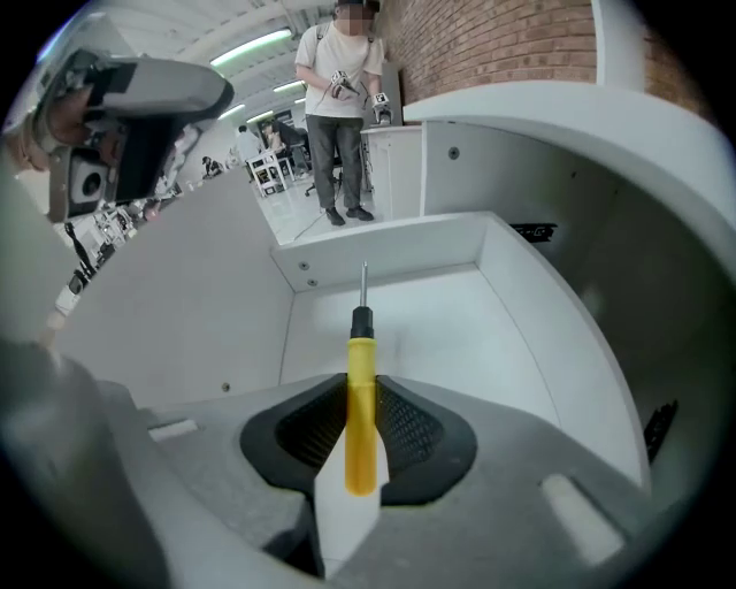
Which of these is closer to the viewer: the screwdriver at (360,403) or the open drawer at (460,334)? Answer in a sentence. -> The screwdriver is closest.
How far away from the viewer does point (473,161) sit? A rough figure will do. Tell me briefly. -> 6 inches, roughly.
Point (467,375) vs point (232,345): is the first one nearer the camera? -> no
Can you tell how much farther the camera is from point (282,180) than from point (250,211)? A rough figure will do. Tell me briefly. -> 103 inches, approximately.
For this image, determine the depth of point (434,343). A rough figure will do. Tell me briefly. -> About 7 inches.
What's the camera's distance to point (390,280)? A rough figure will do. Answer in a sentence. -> That's 9 inches.
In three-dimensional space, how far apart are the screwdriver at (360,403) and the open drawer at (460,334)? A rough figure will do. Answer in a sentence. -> They're about 5 inches apart.
